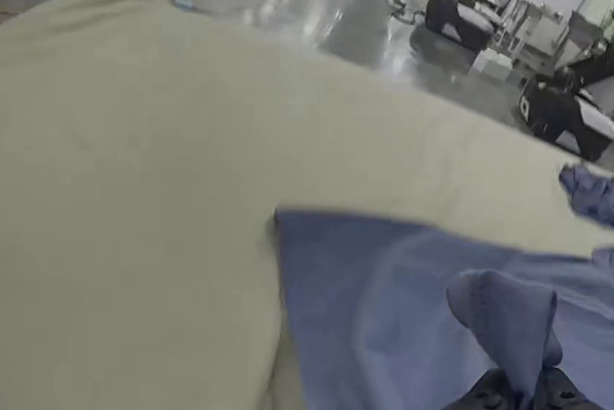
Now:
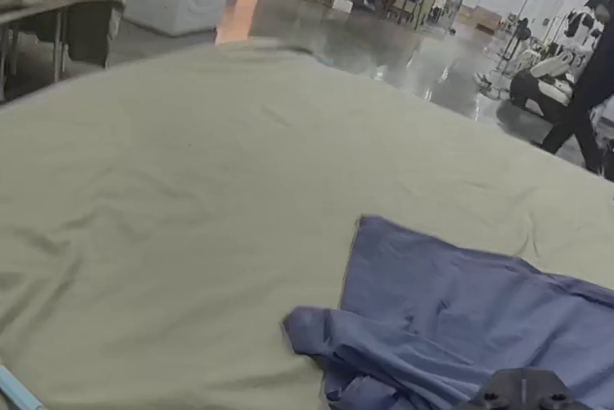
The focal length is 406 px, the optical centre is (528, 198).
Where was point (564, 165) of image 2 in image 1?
[502, 132]
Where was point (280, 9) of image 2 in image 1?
out of view
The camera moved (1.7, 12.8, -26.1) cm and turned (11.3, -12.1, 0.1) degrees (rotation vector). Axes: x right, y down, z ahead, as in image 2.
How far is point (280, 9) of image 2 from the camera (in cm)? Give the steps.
Same point in image 1: out of view, so can't triangulate
Depth ≈ 375.4 cm
